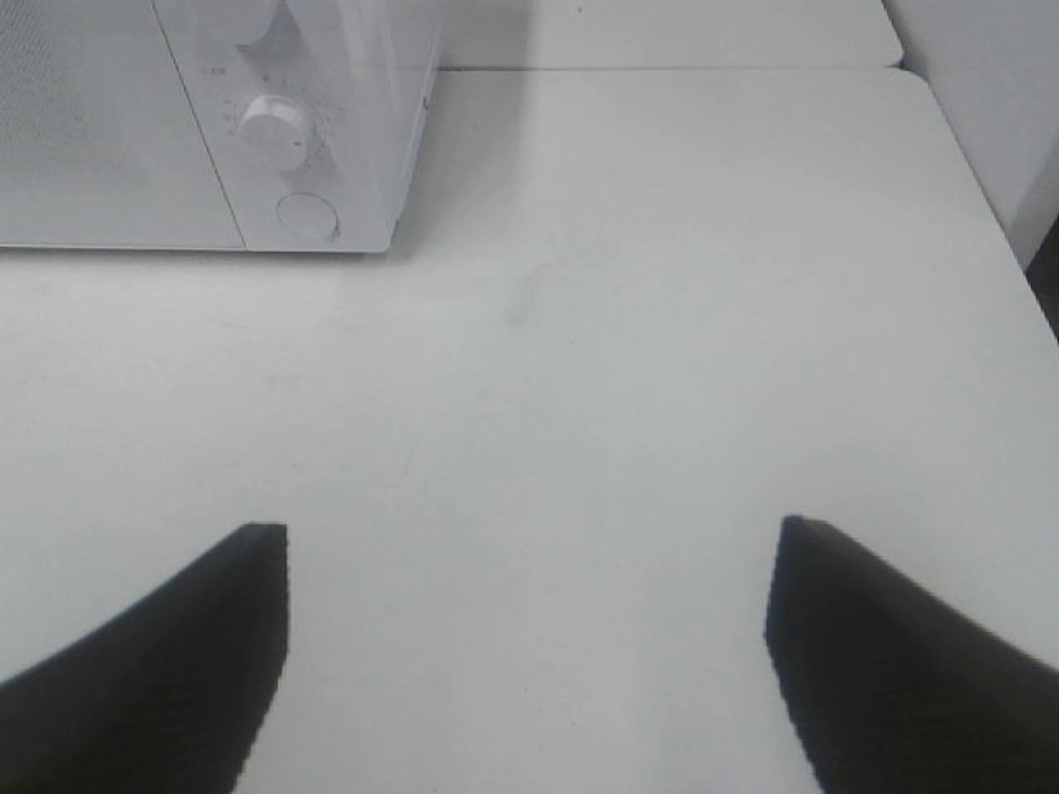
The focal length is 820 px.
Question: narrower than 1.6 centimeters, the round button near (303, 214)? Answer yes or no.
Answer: no

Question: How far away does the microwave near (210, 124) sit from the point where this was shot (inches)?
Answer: 18.2 inches or so.

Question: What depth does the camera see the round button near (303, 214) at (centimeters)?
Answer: Estimated at 50.6 centimeters.

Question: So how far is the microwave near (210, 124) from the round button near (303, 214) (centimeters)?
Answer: About 7.2 centimeters.

